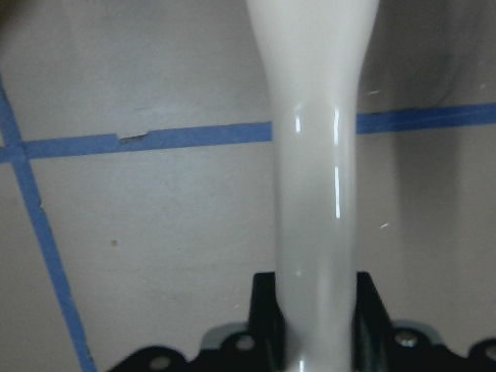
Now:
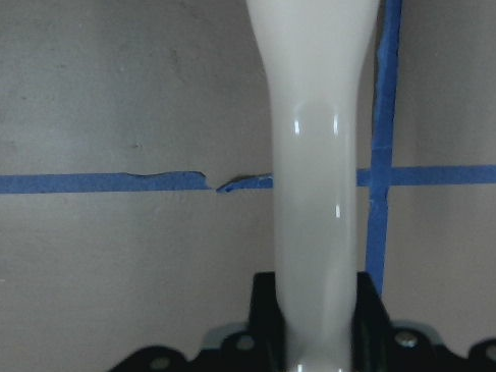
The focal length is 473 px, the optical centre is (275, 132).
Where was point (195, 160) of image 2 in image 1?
out of view
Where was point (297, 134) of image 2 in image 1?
moved
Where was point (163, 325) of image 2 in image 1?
out of view
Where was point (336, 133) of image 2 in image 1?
moved
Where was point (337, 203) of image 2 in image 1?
moved
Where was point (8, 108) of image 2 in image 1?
out of view
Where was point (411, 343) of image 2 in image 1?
on the gripper
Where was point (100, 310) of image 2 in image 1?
out of view
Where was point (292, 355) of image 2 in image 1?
moved
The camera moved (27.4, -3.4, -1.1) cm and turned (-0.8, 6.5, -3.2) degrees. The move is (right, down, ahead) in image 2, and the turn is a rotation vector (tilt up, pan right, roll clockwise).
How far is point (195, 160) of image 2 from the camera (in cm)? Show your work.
In image 1: out of view, so can't triangulate
Depth by eye ≈ 22.4 cm
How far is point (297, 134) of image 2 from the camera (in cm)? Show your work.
In image 1: it moved, so can't triangulate
Depth by eye ≈ 12.7 cm
